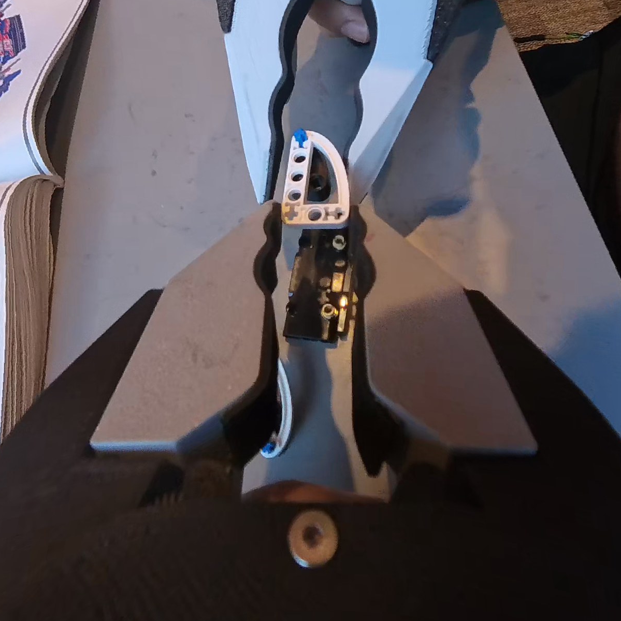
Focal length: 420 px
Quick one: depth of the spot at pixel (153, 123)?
24.2 cm

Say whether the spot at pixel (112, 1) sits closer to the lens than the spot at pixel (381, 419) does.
no

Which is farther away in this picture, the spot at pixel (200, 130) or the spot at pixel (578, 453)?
the spot at pixel (200, 130)

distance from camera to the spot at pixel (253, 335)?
8.4 cm

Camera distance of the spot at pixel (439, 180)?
19.6 cm

